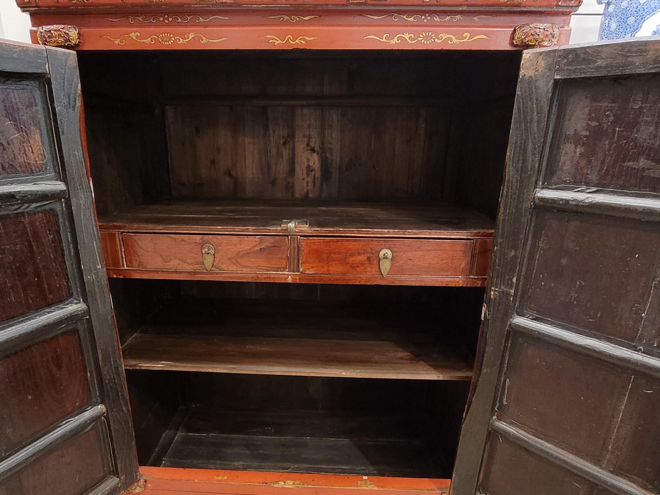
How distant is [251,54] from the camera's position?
1420mm

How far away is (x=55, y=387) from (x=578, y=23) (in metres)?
1.92

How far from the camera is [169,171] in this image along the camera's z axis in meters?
1.53

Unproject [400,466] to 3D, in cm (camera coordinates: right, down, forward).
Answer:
(24, 75, 143)

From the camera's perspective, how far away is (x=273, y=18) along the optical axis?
96 cm

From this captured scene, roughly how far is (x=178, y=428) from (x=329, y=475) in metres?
0.70

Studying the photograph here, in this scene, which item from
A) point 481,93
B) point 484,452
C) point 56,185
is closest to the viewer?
point 56,185

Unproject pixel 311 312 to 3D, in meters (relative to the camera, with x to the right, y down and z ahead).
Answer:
(-0.07, 0.24, 1.54)

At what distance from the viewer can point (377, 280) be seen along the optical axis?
106 cm

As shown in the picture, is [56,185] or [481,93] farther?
[481,93]

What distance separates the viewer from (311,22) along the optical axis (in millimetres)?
961

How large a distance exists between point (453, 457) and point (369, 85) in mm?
1243

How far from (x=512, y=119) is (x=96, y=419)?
3.89ft

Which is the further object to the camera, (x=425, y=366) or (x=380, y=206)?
(x=380, y=206)

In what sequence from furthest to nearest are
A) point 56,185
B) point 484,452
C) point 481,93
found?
point 481,93
point 484,452
point 56,185

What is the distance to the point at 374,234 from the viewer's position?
3.43ft

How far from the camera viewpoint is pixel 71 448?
942mm

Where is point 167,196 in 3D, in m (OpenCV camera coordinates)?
(-0.59, -0.18, 1.53)

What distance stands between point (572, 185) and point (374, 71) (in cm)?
83

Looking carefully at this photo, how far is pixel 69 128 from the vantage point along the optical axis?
2.87 ft

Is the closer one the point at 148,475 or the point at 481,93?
the point at 148,475

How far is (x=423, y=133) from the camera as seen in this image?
1531 mm

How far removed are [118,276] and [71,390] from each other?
0.29 m
